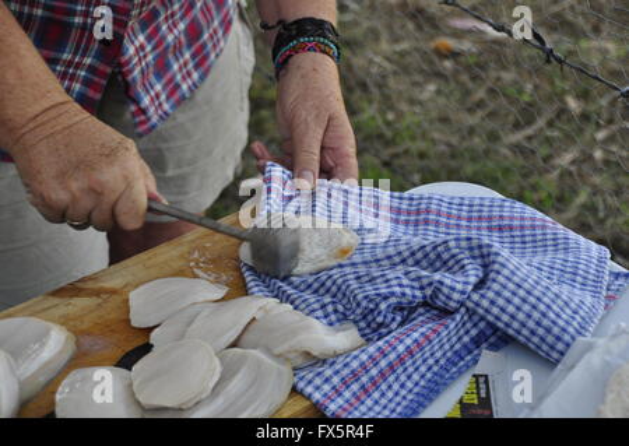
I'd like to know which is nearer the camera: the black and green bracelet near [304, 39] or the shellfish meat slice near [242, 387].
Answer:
The shellfish meat slice.
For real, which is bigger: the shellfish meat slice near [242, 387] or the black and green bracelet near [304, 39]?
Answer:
The shellfish meat slice.
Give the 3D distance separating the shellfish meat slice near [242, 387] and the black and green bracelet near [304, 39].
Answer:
About 39.5 cm.
